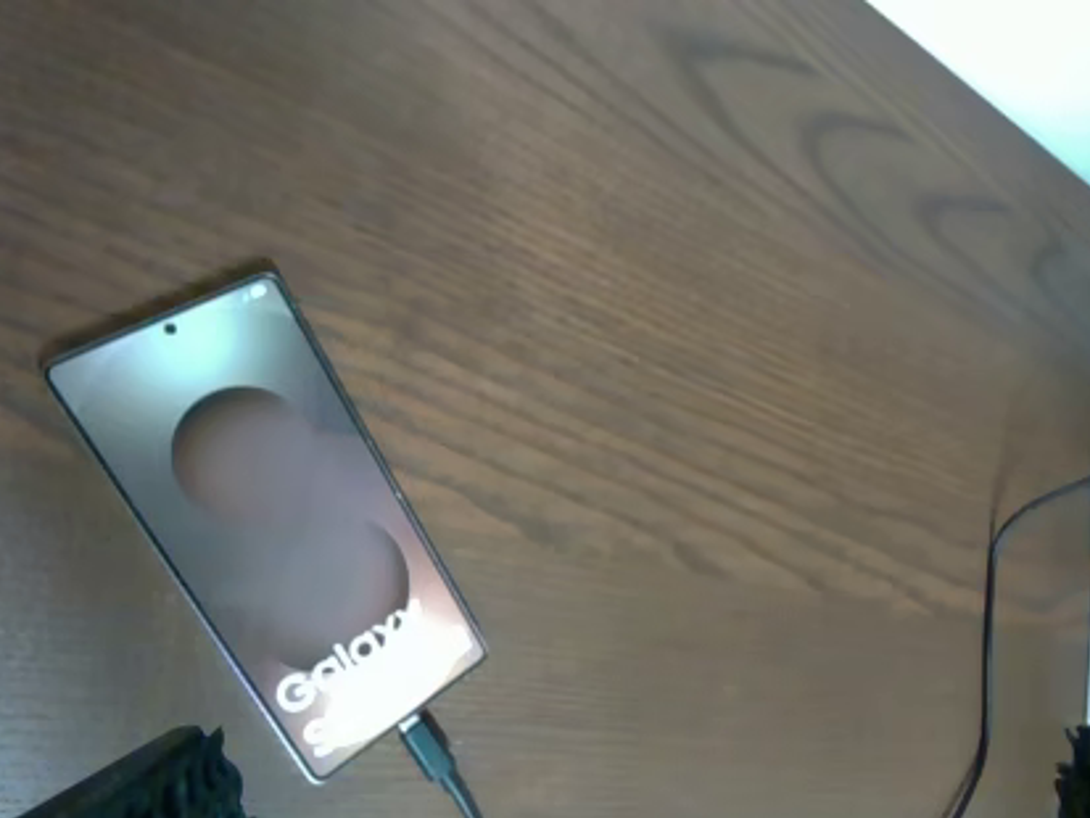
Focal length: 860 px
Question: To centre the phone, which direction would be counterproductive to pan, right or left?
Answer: Right

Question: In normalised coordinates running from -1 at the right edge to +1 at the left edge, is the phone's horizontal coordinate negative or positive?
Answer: Positive

